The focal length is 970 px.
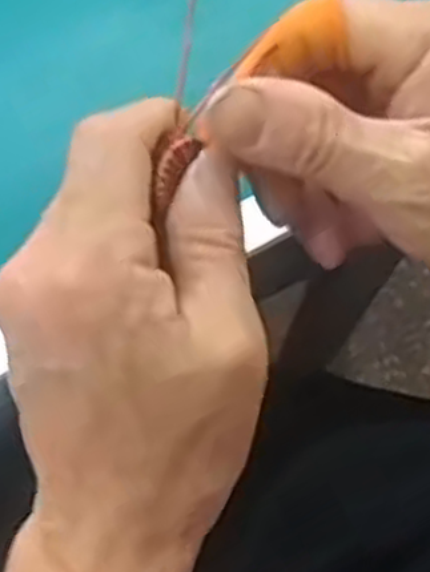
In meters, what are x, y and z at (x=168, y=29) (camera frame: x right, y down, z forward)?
(-0.017, -0.095, 0.356)

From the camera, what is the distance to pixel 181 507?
0.834 ft

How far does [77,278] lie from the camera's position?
23.5cm

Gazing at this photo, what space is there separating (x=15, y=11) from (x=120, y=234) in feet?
0.523

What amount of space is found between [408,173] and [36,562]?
0.146 metres

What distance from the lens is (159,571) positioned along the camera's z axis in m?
0.257

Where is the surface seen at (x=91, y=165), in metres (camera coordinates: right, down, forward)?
(-0.031, -0.031, 0.245)

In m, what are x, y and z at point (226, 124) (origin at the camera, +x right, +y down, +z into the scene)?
(0.003, -0.042, 0.254)

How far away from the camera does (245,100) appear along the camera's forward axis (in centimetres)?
25.2

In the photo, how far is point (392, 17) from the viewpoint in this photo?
25.9cm

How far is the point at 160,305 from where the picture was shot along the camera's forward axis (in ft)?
0.793

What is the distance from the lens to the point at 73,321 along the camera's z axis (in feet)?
0.775

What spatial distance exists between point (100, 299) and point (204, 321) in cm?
2.7

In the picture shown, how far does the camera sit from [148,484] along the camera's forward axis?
24.7 cm

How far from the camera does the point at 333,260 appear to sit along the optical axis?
11.36 inches
